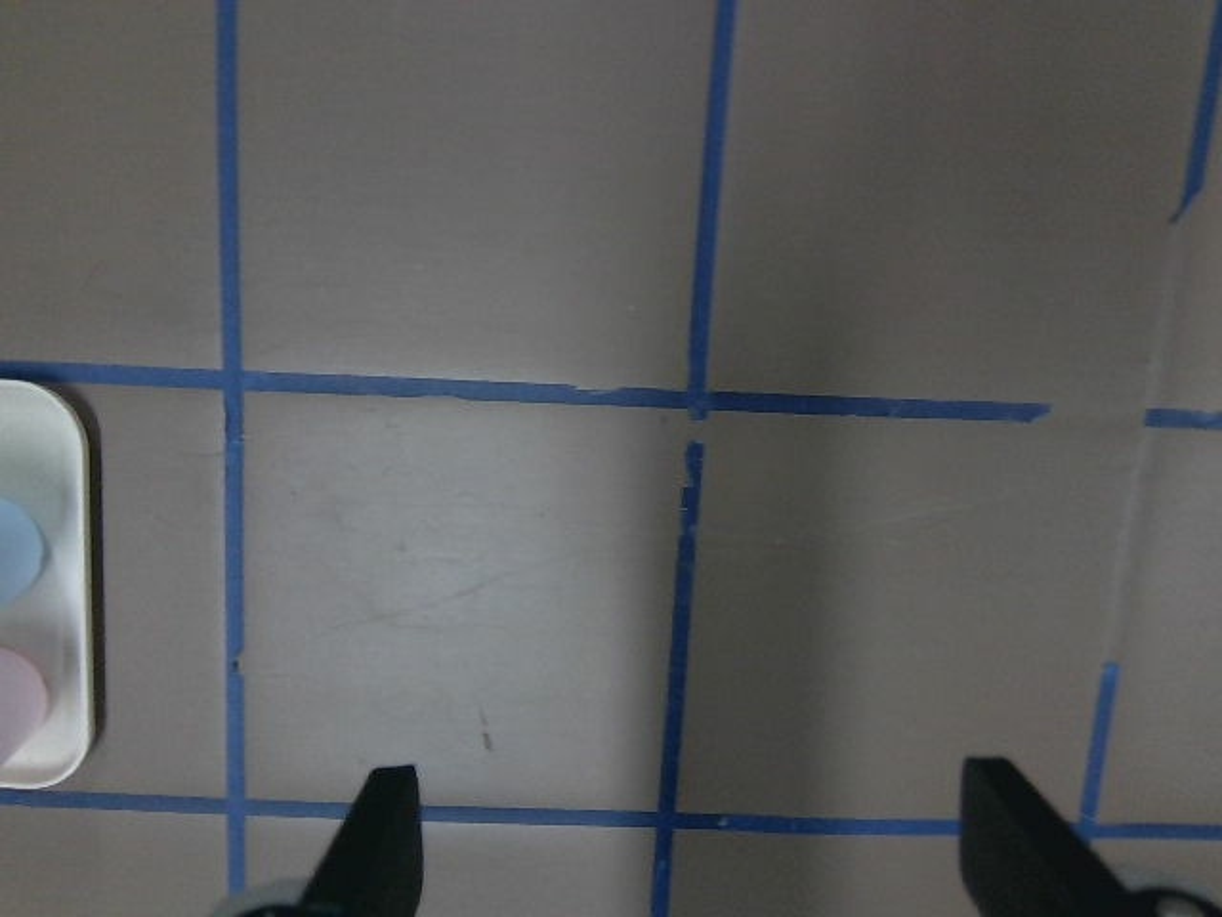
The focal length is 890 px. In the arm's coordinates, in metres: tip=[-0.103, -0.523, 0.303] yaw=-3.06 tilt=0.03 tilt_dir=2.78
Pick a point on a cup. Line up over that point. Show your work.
Cup: at (23, 549)
Spot straight below the gripper: (630, 497)
Gap right in the picture ~ -0.316 m
Gap up in the picture ~ -0.016 m
Picture right, in the arm's axes = (cos(yaw), sin(yaw)) = (cos(-3.06), sin(-3.06)) = (-0.997, -0.082)
Picture up, in the arm's axes = (-sin(yaw), cos(yaw)) = (0.082, -0.997)
Move = gap right * picture right + gap up * picture up = -0.316 * (-0.997, -0.082) + (-0.016) * (0.082, -0.997) = (0.314, 0.042) m
Goal = tip + move = (-0.103, -0.523) + (0.314, 0.042) = (0.211, -0.481) m
Distance to move = sqrt(0.314**2 + 0.042**2) = 0.317 m
Lined up before moving (within 0.02 m)? 0.317 >= 0.02, so no
